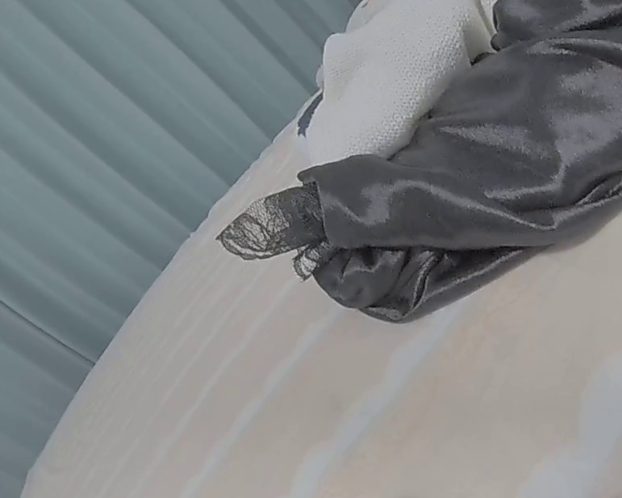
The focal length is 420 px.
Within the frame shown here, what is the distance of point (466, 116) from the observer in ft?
0.518

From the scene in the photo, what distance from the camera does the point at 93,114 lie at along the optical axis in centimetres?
130.5

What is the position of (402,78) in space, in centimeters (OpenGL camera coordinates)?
(4.0, 8.1, -19.1)

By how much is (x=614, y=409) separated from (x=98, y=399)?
2.677ft

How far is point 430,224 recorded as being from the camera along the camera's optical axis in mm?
148

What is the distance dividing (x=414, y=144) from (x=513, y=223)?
0.075m

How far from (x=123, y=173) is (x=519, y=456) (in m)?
1.473

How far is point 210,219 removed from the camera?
99.6cm

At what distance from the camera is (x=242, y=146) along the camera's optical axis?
1436 millimetres

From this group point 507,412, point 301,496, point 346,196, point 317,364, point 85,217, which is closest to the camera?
point 507,412

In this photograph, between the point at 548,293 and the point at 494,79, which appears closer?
the point at 548,293

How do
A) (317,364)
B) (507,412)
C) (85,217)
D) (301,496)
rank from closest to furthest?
(507,412)
(301,496)
(317,364)
(85,217)

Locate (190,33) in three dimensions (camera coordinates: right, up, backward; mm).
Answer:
(-408, 686, -1320)

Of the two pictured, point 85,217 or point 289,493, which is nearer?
point 289,493

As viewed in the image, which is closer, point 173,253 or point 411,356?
point 411,356

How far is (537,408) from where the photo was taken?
0.094 m

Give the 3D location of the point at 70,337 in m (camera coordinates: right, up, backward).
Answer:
(-0.872, -0.286, -1.444)

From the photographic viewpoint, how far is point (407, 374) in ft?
0.473

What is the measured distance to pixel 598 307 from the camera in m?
0.099

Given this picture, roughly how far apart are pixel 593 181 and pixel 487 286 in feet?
0.173

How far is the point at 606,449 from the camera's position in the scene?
2.84 inches

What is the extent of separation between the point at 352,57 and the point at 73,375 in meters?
1.630

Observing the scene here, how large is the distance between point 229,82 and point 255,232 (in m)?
1.317
